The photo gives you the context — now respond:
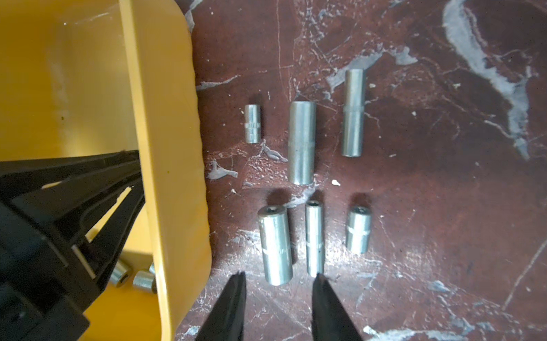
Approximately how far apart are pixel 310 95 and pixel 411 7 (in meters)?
0.070

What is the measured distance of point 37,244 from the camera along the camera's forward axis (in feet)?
0.300

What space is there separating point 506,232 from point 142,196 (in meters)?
0.226

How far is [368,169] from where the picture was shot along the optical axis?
0.148 metres

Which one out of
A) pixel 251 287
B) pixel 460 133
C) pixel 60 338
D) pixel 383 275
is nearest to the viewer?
pixel 60 338

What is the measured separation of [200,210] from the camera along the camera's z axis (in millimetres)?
168

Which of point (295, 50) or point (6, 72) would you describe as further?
point (6, 72)

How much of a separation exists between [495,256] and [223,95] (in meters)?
0.194

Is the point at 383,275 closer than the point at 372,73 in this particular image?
No

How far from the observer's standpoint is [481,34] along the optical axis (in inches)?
4.58

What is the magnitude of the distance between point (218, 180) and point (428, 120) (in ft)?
0.477

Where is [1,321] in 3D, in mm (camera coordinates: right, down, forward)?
(-88, 46, 79)

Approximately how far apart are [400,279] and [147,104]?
0.586 feet

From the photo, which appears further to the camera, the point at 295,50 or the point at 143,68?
the point at 295,50

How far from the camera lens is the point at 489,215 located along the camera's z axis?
0.438 feet

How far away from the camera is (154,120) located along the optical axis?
114mm

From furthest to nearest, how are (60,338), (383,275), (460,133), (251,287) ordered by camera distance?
(251,287), (383,275), (460,133), (60,338)

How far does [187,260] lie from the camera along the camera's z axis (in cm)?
14.9

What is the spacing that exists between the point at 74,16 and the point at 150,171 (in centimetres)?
16.6

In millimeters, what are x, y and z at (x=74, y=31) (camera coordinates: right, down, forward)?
(-163, -107, 185)

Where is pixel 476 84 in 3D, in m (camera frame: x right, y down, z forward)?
(0.110, -0.044, 0.122)

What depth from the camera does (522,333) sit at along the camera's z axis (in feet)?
0.465

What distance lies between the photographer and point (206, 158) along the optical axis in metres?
0.180
